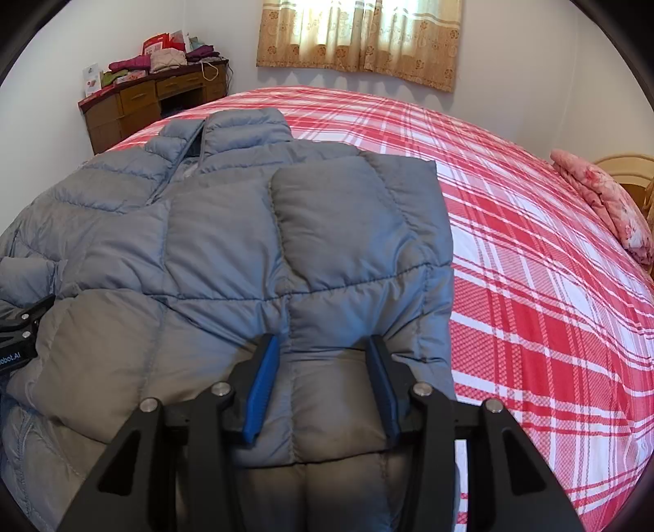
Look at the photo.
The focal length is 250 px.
If I'm looking through this camera, how far away is the surface at (396,112)?
0.551 m
Quick sanity check: the surface at (279,269) more than 0.06 m out from the camera? (Y/N)
Y
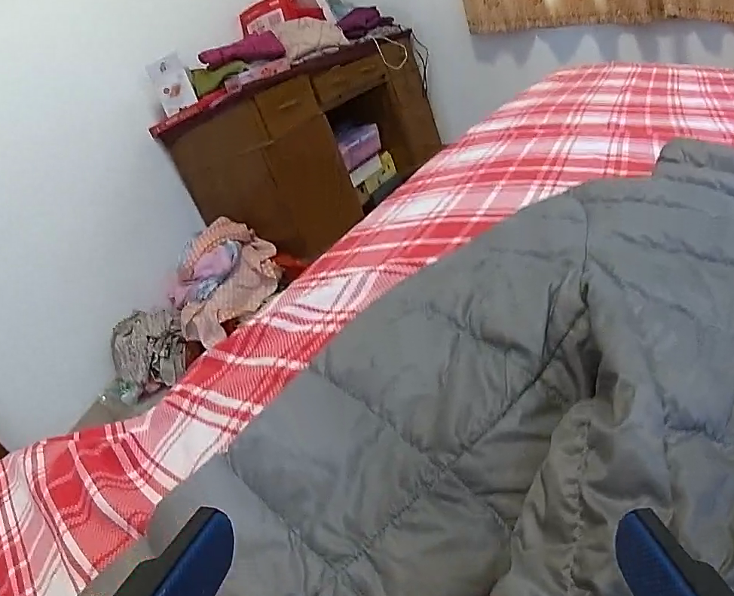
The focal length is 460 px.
If I'm looking through this camera, how far away is the surface at (318,418)?
0.226 m
Quick sanity check: the surface at (185,512) more than 0.5 m out from the camera? (Y/N)
N
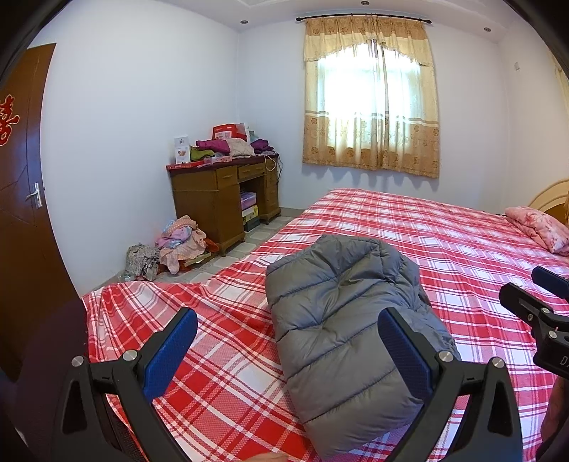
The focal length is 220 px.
If I'm looking through this camera, how far away is the surface at (233,266)?
0.560 m
Quick sanity check: the surface at (101,281) more than 3 m out from the camera? (Y/N)
N
